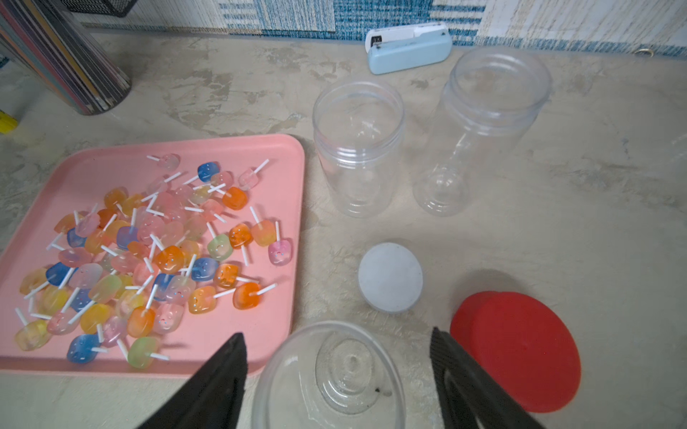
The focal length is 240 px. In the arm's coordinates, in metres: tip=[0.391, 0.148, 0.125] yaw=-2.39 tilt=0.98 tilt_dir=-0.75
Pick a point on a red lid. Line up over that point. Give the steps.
Red lid: at (521, 349)
Where the gripper would land: (354, 355)
Offset right in the image ≈ 0.110 m
Offset up in the image ≈ 0.004 m
Image right, in the arm's axes = (cos(yaw), sin(yaw)) = (cos(-2.39), sin(-2.39)) = (-0.731, -0.683)
Image up, in the arm's axes = (-sin(yaw), cos(yaw)) = (0.683, -0.731)
Move = offset right × image right + offset up × image up = 0.110 × (-0.731, -0.683) + 0.004 × (0.683, -0.731) = (-0.078, -0.078) m
New position = tip + move = (0.391, 0.148) + (-0.078, -0.078) = (0.313, 0.070) m
Distance to move = √((-0.078)² + (-0.078)²) = 0.110 m
Lined up to begin with (within 0.02 m)? 0.110 ≥ 0.02, so no
